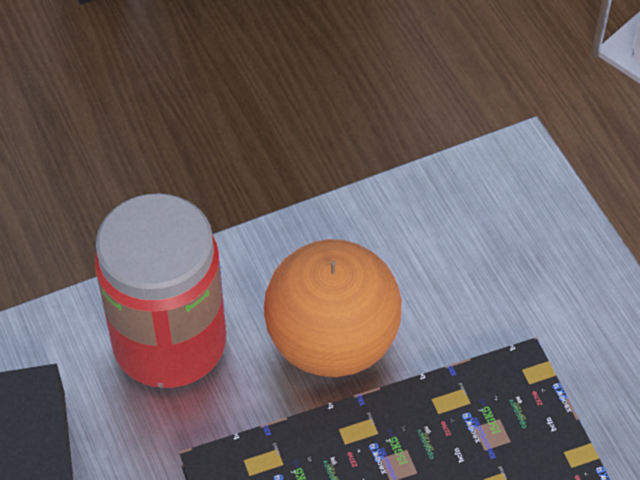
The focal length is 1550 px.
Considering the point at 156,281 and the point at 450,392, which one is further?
the point at 450,392

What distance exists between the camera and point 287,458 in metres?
0.862

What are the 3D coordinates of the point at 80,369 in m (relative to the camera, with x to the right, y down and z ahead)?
(-0.141, 0.076, 0.914)

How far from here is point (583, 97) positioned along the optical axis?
2194 mm

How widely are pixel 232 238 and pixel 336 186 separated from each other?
114.1cm

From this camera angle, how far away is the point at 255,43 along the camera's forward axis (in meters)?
2.252

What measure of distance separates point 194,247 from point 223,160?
130.4cm

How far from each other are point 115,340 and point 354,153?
1.277 meters

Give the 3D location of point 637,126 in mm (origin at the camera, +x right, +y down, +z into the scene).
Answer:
(442, -158, 2164)

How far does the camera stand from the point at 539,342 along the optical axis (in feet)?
2.968

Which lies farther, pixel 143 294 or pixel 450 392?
pixel 450 392

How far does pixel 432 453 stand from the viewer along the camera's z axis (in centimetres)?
86.4

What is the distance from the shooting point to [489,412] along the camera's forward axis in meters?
0.878

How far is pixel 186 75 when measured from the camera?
2.217 m

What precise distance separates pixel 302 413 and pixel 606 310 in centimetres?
20.0

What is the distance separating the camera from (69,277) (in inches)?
79.52

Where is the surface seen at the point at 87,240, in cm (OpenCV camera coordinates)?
(-30.7, 0.1, 205.3)

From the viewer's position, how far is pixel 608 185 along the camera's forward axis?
2.106 meters

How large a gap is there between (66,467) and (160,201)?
15.3 centimetres

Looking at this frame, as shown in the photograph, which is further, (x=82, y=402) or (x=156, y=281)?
(x=82, y=402)

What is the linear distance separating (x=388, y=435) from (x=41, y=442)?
192mm
